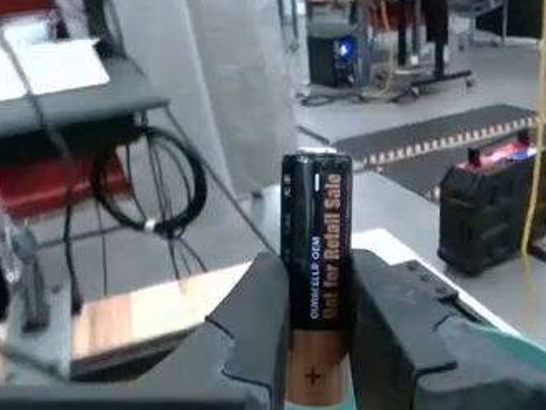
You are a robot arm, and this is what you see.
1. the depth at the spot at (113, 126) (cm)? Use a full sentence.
The camera is separated from the spot at (113, 126) by 68.3 centimetres.
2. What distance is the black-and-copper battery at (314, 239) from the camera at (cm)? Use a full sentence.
In this image, the depth of the black-and-copper battery at (314, 239) is roughly 10.0 centimetres.
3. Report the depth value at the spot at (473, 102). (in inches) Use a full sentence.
The distance from the camera to the spot at (473, 102) is 157.1 inches.
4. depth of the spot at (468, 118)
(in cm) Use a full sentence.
The distance from the camera to the spot at (468, 118) is 362.9 centimetres.
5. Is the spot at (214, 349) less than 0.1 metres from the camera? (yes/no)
Yes.
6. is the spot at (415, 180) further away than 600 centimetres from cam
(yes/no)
No.
